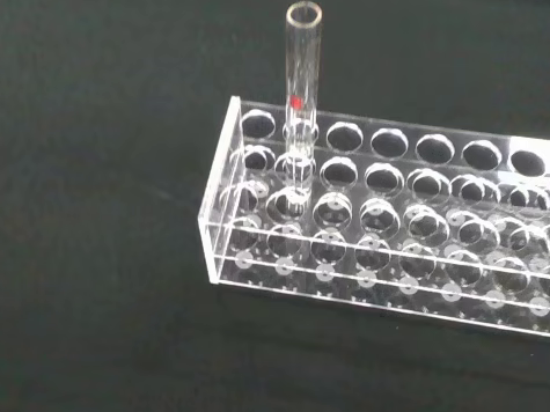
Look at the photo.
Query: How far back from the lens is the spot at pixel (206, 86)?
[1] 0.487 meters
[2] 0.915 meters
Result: [1]
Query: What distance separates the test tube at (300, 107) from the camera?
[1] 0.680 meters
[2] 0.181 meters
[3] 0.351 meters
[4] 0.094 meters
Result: [3]
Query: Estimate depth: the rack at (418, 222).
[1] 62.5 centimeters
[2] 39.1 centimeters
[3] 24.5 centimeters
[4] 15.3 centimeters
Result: [2]
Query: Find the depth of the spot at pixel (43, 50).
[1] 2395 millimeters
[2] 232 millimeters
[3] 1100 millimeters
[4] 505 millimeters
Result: [4]
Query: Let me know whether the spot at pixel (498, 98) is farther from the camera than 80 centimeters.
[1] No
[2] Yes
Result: [1]
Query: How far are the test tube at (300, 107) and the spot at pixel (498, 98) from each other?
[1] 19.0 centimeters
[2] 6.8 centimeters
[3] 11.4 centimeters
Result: [1]
